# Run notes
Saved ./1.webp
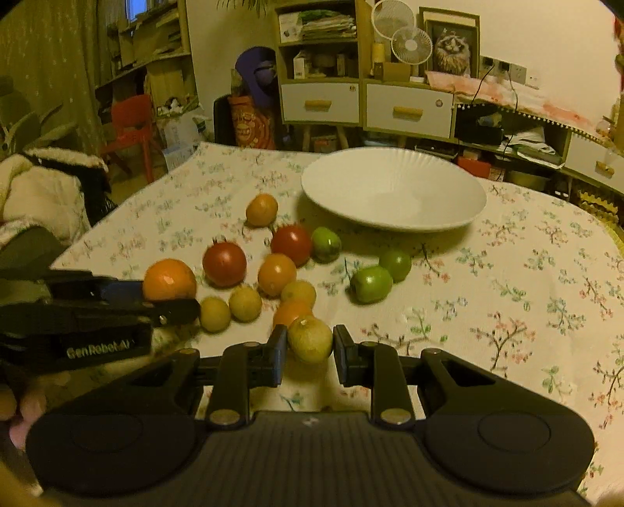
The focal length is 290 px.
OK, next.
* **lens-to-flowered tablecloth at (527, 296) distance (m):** 0.202
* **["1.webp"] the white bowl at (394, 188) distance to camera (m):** 0.352
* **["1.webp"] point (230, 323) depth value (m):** 0.218
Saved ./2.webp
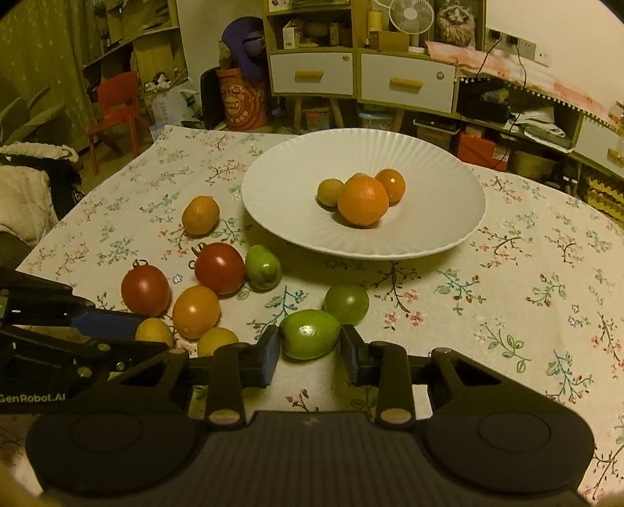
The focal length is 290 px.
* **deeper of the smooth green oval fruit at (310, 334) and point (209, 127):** point (209, 127)
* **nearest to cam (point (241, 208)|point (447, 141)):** point (241, 208)
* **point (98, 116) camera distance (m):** 1.561
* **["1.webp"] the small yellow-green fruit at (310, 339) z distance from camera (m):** 0.131
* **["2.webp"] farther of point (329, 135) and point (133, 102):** point (133, 102)
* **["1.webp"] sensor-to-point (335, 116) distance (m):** 1.150
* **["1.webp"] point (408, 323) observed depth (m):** 0.202
